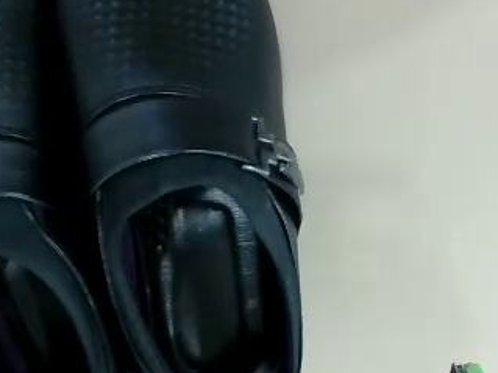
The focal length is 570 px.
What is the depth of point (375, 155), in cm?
27.2
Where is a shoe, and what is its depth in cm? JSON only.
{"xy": [166, 25], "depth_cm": 19.1}
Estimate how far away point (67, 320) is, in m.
0.196
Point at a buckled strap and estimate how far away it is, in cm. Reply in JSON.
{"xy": [155, 127], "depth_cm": 17.3}
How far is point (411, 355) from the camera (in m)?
0.304
